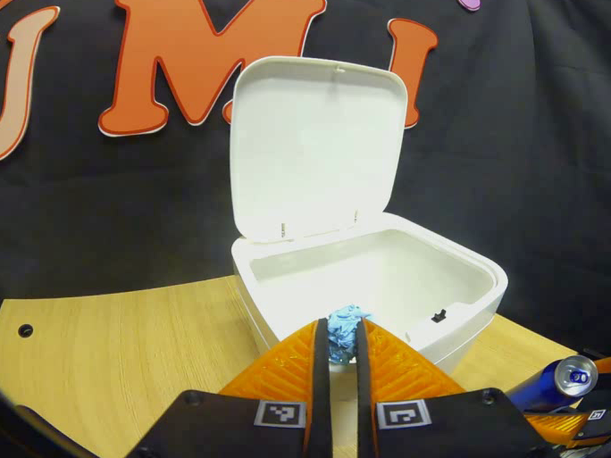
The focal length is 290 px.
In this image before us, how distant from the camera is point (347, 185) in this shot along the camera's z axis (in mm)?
302

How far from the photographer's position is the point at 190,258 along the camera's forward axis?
1.905 feet

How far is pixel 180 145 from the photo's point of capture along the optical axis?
43.9 cm

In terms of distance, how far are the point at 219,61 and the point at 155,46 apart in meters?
0.115

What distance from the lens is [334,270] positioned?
13.15 inches

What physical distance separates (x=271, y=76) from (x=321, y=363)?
234 mm

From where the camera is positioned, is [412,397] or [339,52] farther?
[339,52]

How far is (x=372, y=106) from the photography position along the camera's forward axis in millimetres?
259

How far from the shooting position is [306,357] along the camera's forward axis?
0.359 ft

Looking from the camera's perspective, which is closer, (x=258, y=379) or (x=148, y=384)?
(x=258, y=379)

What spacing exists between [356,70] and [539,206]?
574mm

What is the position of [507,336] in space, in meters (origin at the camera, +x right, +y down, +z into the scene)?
(0.403, 0.268, 0.444)

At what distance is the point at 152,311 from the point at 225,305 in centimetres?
17.0

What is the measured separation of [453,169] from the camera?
2.146 ft

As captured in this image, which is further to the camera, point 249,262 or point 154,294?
point 154,294

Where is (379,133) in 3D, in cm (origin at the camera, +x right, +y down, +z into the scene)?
(7.7, -11.5, 28.0)

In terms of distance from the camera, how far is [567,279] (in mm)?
425

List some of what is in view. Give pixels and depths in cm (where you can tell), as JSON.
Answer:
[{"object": "bin", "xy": [472, 302]}, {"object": "crumpled paper", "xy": [346, 322], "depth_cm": 14.9}]
